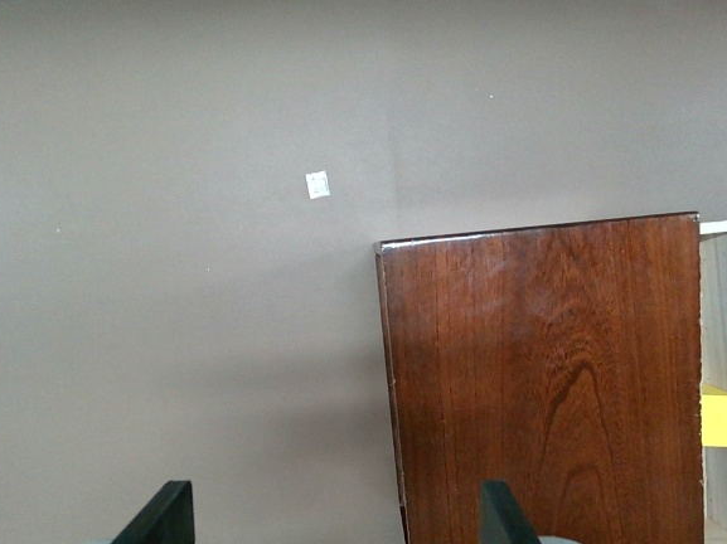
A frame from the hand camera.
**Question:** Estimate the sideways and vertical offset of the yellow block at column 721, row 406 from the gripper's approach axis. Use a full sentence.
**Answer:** To center the yellow block at column 721, row 406 on the tool axis, the gripper moves 338 mm to the right and 54 mm down.

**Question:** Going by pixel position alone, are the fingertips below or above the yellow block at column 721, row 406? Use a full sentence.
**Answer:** In the shot, the fingertips are below the yellow block at column 721, row 406.

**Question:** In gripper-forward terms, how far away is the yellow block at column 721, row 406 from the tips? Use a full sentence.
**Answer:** Counting only the direction the gripper points, the yellow block at column 721, row 406 is ahead of the jaw tips by 282 mm.

